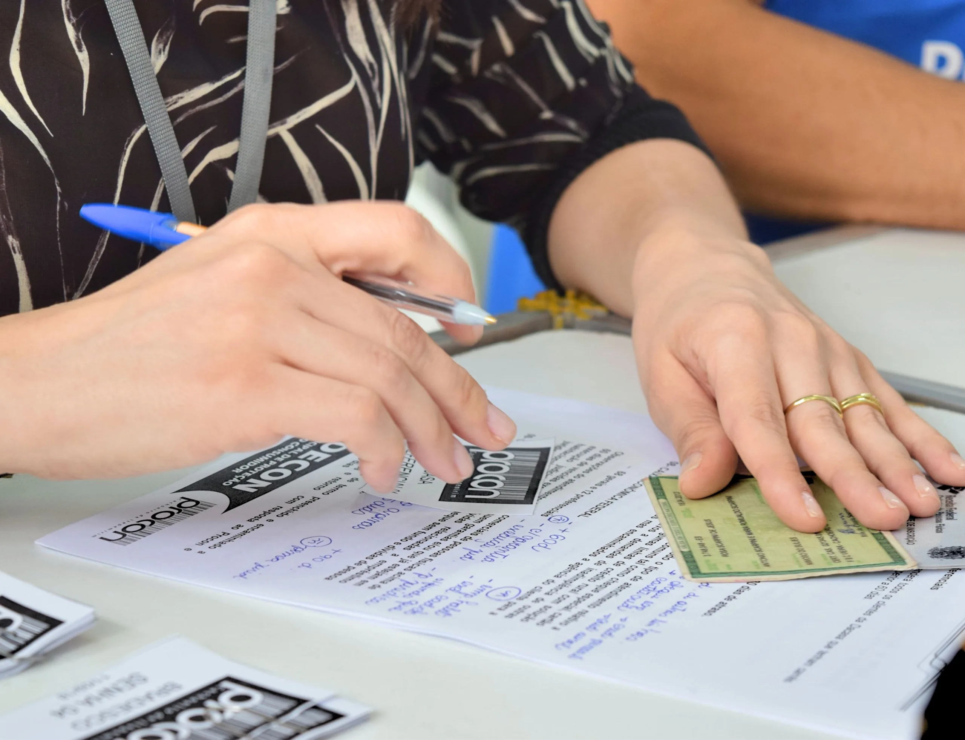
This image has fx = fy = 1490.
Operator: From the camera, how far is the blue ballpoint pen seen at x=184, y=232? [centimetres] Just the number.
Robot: 50.7
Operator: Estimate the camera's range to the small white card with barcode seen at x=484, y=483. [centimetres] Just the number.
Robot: 52.5
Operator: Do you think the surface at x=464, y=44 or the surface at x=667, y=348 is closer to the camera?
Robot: surface at x=667, y=348
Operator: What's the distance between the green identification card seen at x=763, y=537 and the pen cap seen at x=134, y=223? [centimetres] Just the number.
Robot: 23.8
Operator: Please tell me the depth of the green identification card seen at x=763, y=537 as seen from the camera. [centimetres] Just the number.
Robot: 48.3
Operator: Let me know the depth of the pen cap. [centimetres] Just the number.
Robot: 51.4
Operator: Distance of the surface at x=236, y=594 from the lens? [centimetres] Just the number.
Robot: 45.4
